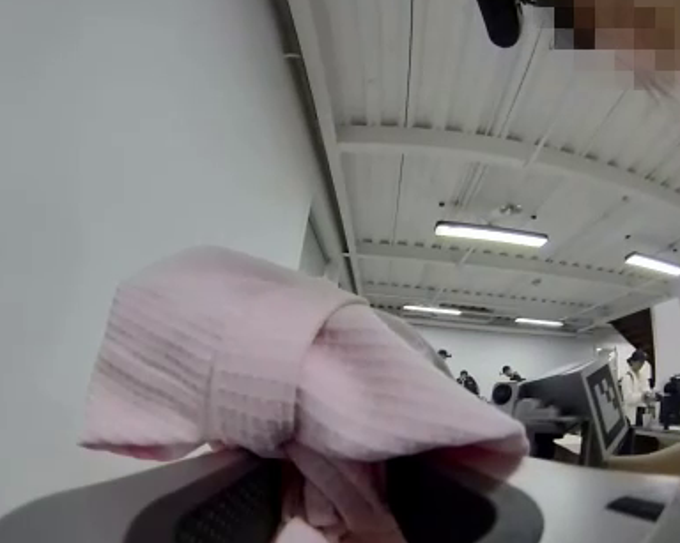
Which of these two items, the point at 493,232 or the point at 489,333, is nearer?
the point at 493,232

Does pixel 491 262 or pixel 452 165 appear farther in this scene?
pixel 491 262

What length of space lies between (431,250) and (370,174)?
1.649 metres

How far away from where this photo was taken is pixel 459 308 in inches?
171.47

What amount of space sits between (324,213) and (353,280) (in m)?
1.813

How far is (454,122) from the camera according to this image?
1.888 metres

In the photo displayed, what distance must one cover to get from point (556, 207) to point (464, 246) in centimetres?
132.3

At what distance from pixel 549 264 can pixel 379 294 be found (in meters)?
2.702

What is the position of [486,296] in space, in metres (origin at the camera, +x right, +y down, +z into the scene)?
(2.494, 0.370, 4.271)

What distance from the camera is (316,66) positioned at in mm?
1395

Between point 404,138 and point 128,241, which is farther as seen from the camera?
point 404,138

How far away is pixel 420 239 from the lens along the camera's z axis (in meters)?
3.652

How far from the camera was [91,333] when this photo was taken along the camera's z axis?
0.463 m

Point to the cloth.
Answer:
(294, 395)

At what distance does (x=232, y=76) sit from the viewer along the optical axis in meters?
0.946

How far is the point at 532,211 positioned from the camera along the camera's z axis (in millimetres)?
2671

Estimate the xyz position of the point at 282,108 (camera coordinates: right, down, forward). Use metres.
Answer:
(-0.321, -0.964, 1.456)

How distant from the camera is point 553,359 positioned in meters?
4.087
